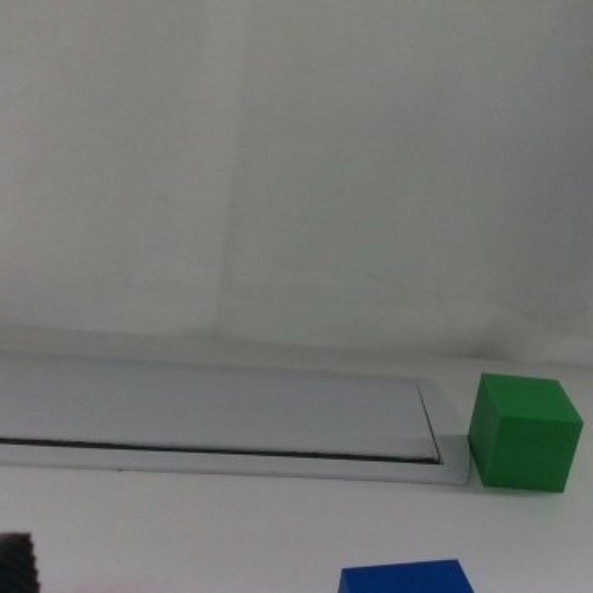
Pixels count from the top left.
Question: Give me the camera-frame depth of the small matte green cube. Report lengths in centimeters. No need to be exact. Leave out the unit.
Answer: 43

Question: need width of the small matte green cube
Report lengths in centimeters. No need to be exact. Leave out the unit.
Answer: 7

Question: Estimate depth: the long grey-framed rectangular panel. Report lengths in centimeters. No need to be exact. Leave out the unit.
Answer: 46

